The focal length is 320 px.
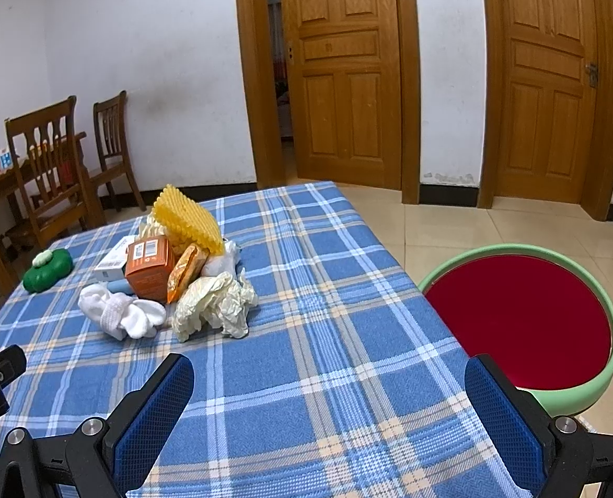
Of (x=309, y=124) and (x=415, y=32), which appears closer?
(x=415, y=32)

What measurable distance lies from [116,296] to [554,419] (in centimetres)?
30.7

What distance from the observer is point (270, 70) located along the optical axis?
179.1 cm

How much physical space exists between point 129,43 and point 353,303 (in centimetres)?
239.6

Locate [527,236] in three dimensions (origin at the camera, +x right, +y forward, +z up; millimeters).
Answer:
(1122, 1371, 74)

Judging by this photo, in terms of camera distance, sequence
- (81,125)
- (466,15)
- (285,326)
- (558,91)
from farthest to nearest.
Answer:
(81,125) → (558,91) → (466,15) → (285,326)

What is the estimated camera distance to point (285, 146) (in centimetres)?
245.7

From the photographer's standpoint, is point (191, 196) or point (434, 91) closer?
point (434, 91)

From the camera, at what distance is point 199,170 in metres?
2.07

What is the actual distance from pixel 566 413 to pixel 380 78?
1.93 metres

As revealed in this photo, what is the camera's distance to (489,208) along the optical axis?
1.68 m

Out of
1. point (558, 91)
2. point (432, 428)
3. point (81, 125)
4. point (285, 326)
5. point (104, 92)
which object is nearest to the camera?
point (432, 428)

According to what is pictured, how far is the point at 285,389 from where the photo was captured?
0.20 m

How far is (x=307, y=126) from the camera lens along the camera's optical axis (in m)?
2.12

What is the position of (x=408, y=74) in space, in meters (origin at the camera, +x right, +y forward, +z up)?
(0.513, 1.454, 0.921)

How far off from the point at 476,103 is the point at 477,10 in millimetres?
537

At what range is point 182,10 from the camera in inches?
58.89

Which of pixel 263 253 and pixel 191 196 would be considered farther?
pixel 191 196

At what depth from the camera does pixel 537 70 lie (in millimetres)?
1349

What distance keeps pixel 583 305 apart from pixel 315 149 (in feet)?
6.78

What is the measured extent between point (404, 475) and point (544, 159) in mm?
2204

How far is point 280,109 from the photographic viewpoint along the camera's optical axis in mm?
2296

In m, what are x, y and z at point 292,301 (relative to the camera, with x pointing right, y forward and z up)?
(-0.012, 0.282, -0.046)
